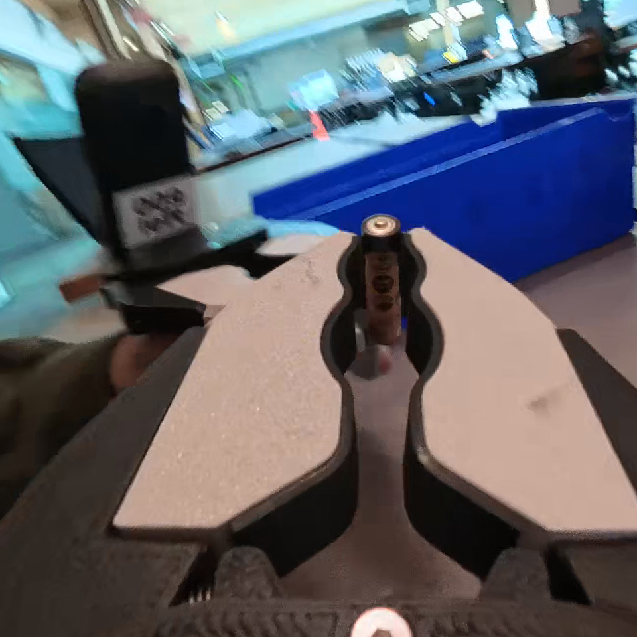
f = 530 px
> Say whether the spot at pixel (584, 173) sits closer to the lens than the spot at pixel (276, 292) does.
No.
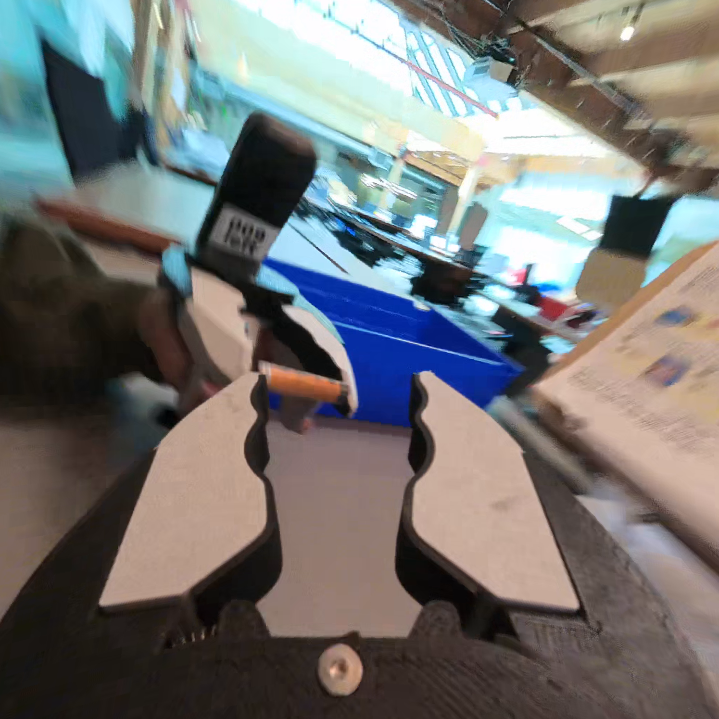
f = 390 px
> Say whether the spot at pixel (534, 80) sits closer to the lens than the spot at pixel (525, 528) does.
No.
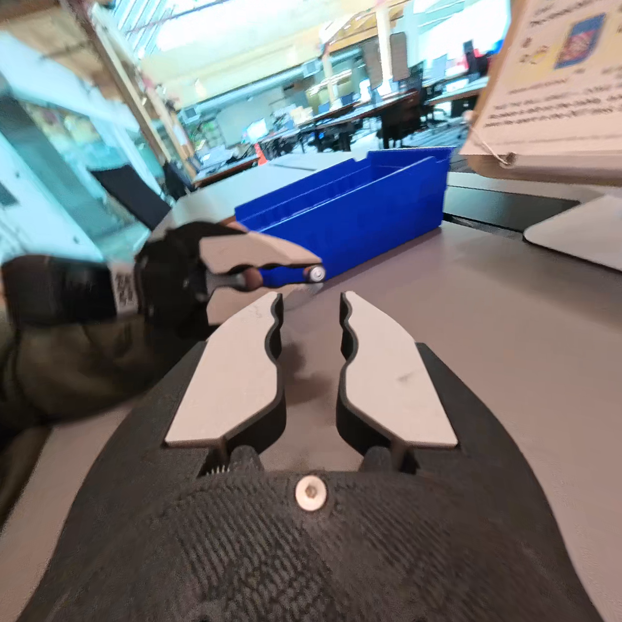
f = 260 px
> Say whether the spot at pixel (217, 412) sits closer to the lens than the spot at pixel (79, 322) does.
Yes.
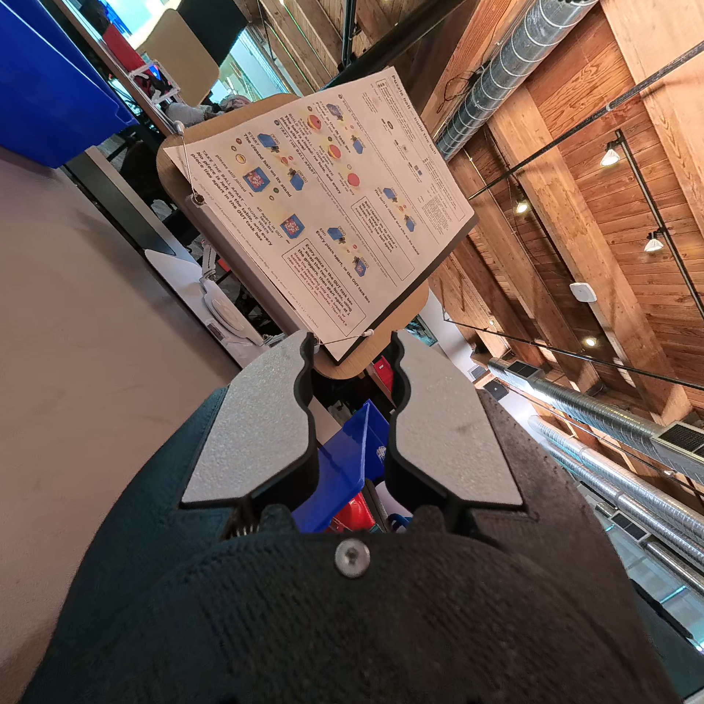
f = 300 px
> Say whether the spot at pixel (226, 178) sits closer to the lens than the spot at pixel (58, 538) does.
No.
